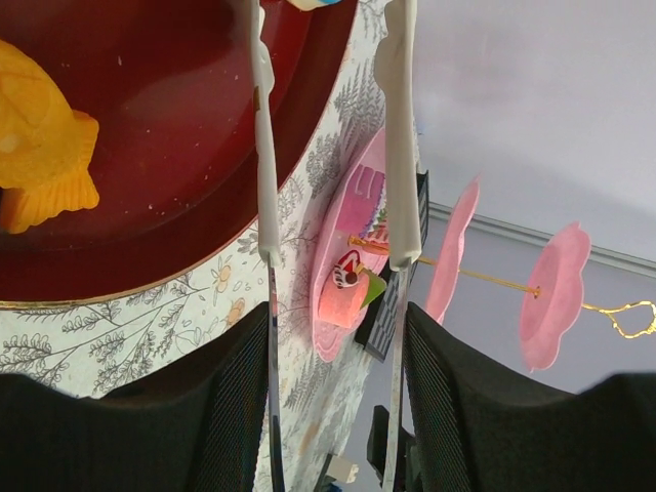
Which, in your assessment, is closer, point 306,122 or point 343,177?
point 306,122

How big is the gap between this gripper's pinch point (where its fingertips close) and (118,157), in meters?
0.10

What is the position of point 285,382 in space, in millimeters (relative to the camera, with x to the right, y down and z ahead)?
(-41, 134, 432)

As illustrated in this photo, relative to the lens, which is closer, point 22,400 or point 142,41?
point 22,400

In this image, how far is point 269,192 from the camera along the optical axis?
15.4 cm

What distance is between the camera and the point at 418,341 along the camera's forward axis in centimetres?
10.9

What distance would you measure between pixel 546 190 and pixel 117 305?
70.7cm

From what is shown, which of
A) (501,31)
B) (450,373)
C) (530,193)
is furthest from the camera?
(530,193)

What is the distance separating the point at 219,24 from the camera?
0.644 feet

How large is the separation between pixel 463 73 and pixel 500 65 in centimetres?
4.7

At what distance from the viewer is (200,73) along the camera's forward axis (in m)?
0.19

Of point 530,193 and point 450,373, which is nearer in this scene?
point 450,373

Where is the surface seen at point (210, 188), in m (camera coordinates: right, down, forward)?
(-0.058, -0.029, 0.223)

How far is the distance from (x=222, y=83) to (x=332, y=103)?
0.15m

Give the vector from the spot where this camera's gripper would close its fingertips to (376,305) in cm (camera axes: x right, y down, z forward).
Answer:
(7.2, 7.3, 53.4)

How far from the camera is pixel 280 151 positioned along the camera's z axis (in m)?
0.25

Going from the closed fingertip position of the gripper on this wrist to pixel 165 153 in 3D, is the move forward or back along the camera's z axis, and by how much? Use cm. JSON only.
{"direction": "forward", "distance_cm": 3.9}

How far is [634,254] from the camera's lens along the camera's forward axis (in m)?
0.87

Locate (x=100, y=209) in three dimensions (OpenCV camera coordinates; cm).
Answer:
(-8.4, -1.3, 16.6)

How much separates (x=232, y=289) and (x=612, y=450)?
26.1 centimetres

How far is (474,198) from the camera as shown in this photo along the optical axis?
1.246 ft

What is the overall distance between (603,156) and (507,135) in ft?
0.40

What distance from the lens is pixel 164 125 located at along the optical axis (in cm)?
18.3

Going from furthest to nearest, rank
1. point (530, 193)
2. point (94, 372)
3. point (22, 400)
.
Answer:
1. point (530, 193)
2. point (94, 372)
3. point (22, 400)

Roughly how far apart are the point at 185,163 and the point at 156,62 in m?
0.04

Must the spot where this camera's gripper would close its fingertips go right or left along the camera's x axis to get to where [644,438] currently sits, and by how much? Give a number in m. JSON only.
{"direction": "right", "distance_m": 0.020}

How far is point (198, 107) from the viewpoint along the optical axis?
19.9 cm
